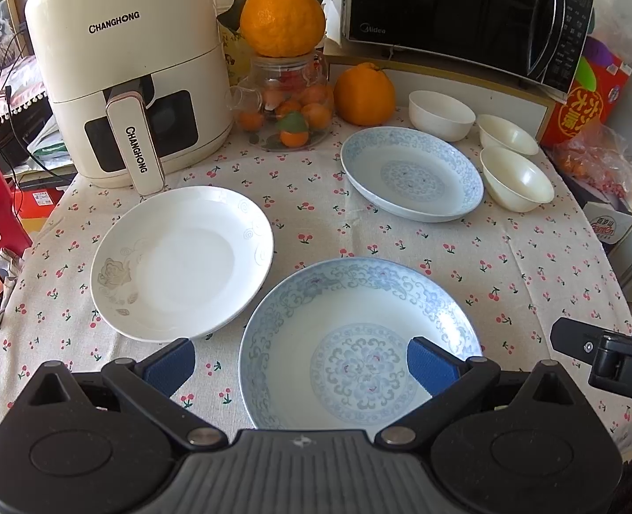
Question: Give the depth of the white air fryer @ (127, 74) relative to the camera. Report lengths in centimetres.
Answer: 25.8 cm.

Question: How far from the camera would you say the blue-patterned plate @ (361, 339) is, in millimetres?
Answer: 250 mm.

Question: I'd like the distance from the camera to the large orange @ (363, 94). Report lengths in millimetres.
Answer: 426 mm.

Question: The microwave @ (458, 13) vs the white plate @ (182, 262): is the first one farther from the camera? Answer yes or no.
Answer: Yes.

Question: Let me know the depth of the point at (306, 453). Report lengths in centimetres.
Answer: 5.4 cm.

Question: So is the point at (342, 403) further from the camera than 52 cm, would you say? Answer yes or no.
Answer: No.

